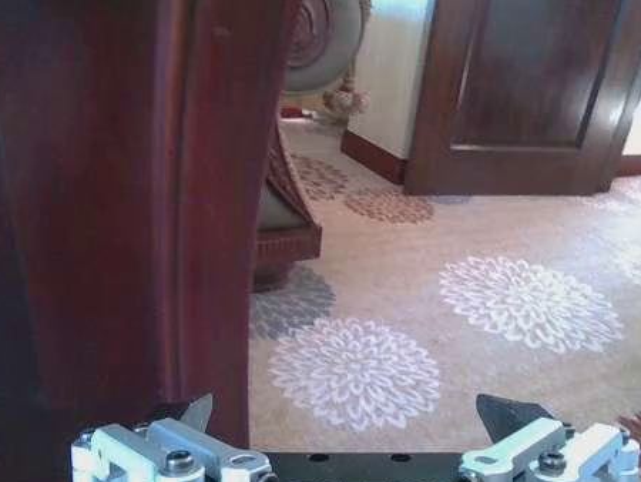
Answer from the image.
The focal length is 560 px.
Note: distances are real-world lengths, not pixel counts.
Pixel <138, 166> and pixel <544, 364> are 100.7 centimeters apart.
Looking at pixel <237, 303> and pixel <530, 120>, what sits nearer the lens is pixel <237, 303>.
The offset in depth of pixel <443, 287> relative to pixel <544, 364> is 25.5 centimeters.
